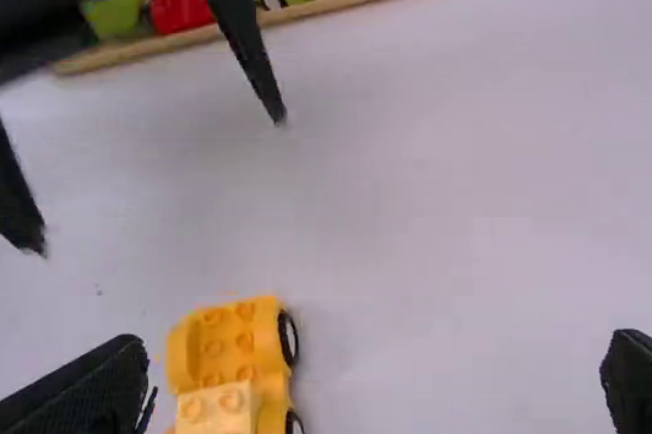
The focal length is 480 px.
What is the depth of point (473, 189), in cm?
29.6
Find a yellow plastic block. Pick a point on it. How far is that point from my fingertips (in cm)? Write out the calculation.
Where the fingertips would meet: at (378, 359), depth ≈ 9.5 cm
Yellow plastic block: at (217, 417), depth ≈ 19.7 cm
Ahead = object depth - fingertip depth = 19.7 - 9.5 = 10.2 cm
Right of the fingertips ≈ -6.6 cm
Down from the fingertips ≈ 6.2 cm
Total distance = √(ahead² + right² + down²) = √(10.2² + (-6.6)² + 6.2²) = 13.6 cm
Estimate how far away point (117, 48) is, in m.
0.420
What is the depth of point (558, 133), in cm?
31.4
